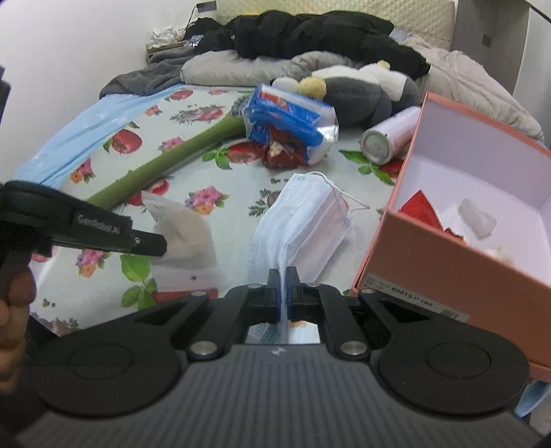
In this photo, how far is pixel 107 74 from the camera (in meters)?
1.188

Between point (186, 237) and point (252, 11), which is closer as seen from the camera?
point (186, 237)

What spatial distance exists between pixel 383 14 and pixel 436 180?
1733 mm

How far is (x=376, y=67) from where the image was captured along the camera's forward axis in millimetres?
457

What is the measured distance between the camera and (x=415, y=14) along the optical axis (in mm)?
1232

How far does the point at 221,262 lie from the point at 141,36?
1942 millimetres

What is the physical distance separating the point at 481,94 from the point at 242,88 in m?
0.769

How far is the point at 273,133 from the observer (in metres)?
0.371

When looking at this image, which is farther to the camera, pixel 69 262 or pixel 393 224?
pixel 69 262

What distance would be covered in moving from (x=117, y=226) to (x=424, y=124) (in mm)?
445

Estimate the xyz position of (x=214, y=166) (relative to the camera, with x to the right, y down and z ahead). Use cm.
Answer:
(-10.3, -7.3, 38.6)

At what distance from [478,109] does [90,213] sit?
0.880m

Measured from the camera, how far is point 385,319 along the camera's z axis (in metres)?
0.067

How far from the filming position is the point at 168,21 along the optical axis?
56.09 inches

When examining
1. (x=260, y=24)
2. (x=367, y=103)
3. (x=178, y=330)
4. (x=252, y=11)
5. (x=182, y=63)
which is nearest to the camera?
(x=178, y=330)

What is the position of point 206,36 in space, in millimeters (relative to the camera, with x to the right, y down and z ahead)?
(-315, -750, 868)

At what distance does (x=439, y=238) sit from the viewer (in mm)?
124

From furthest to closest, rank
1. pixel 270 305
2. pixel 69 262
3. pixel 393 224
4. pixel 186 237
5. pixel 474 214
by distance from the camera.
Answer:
pixel 474 214 → pixel 69 262 → pixel 186 237 → pixel 393 224 → pixel 270 305

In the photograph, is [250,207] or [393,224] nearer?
[393,224]

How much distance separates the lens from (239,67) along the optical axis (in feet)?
2.152

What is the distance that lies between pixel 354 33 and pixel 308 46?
141 mm

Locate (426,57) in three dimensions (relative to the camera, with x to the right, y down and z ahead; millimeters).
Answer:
(588, -627, 763)

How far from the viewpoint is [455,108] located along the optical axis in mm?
318
